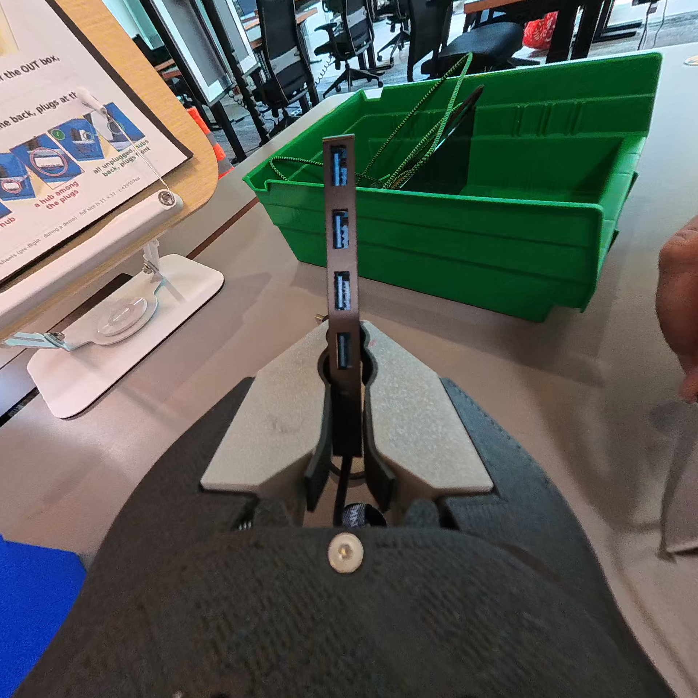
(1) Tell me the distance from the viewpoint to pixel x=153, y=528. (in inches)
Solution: ~2.2 inches.
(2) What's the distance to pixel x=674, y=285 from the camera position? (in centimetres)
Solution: ~10.9 centimetres.
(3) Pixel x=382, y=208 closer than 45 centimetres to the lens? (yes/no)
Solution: Yes.
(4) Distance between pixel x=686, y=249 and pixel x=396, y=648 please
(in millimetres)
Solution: ~151 millimetres.
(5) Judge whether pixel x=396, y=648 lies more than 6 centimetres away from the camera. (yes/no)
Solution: No.
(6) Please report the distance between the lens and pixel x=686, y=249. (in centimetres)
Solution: ~10.4 centimetres.
